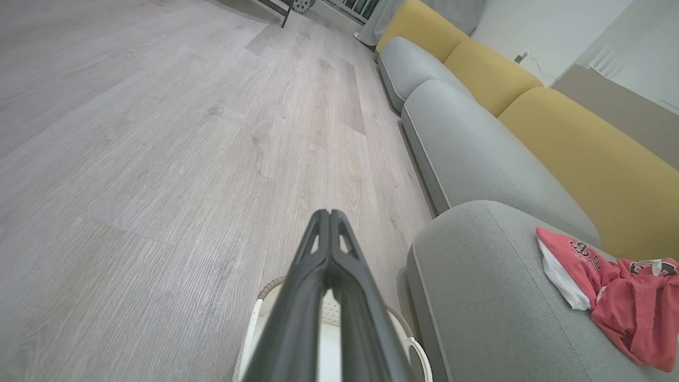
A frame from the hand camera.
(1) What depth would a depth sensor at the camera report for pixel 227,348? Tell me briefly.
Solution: 48 cm from the camera.
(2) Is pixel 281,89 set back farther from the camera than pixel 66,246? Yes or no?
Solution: Yes
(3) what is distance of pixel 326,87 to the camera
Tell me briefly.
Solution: Maybe 162 cm.
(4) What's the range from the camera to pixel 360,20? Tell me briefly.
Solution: It's about 342 cm away.
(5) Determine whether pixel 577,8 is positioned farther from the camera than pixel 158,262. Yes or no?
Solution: Yes
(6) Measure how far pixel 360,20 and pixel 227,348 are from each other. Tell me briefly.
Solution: Estimated: 387 cm.
